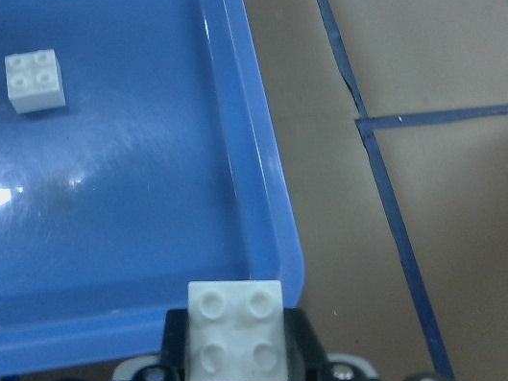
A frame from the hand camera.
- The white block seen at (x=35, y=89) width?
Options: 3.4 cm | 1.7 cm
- 3.4 cm
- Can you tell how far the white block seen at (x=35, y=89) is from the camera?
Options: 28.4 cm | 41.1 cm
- 28.4 cm
